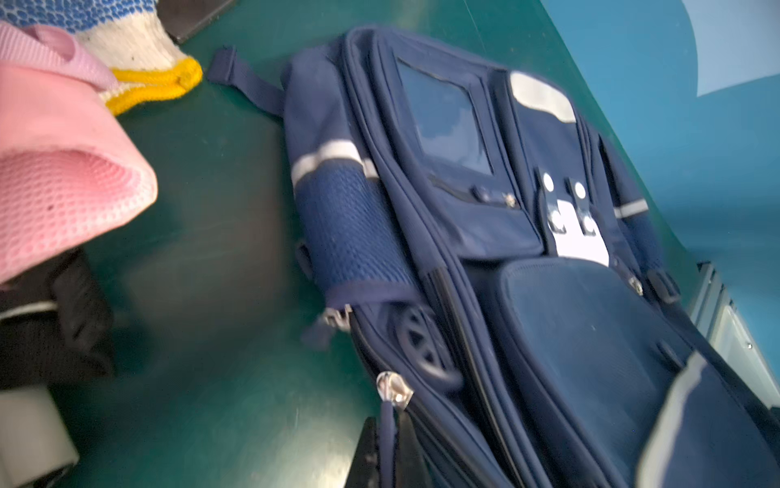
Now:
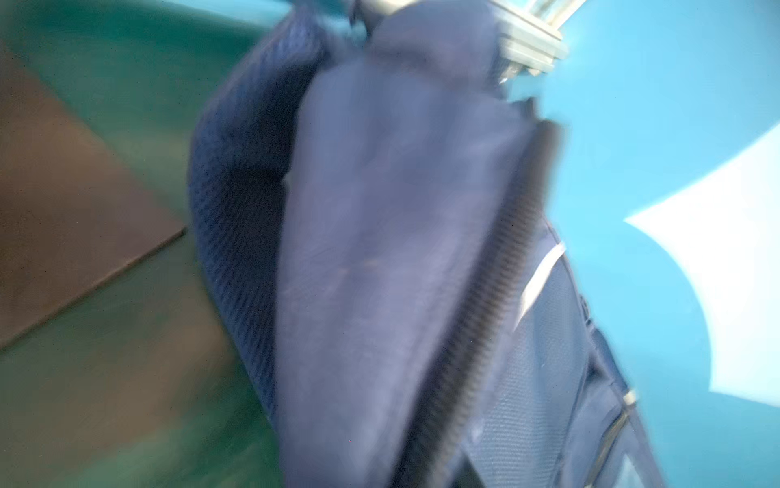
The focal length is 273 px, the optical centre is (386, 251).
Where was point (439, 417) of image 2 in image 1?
moved
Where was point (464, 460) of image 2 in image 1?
moved
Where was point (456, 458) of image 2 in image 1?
moved
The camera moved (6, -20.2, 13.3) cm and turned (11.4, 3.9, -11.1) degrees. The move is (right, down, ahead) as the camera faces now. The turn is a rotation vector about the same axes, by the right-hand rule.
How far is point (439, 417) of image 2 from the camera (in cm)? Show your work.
Match in image 1: it moved, so can't triangulate
Depth by eye ≈ 6.6 cm
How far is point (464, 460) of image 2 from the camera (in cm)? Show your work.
Match in image 1: it moved, so can't triangulate
Depth by eye ≈ 6.7 cm
